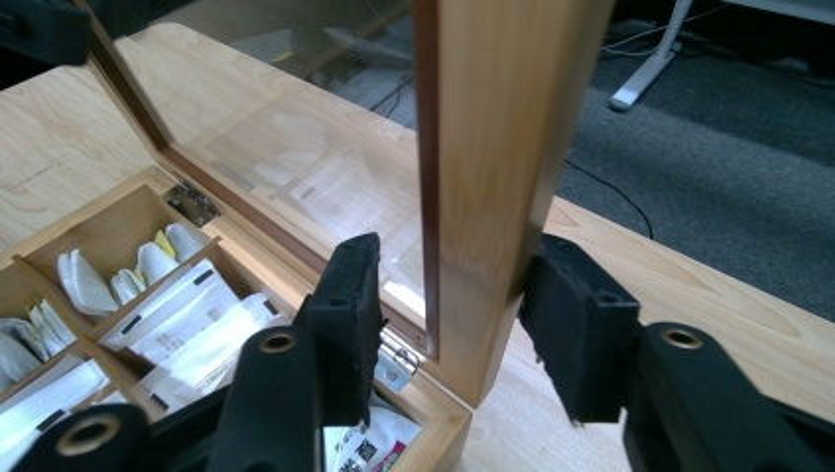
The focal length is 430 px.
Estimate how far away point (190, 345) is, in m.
0.207
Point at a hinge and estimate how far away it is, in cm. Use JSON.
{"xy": [398, 360], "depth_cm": 17.5}
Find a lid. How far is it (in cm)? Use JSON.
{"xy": [495, 85], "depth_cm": 5.7}
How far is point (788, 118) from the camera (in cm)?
142.3
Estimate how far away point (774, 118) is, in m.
1.426
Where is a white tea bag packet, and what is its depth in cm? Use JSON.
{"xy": [85, 288], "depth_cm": 21.6}
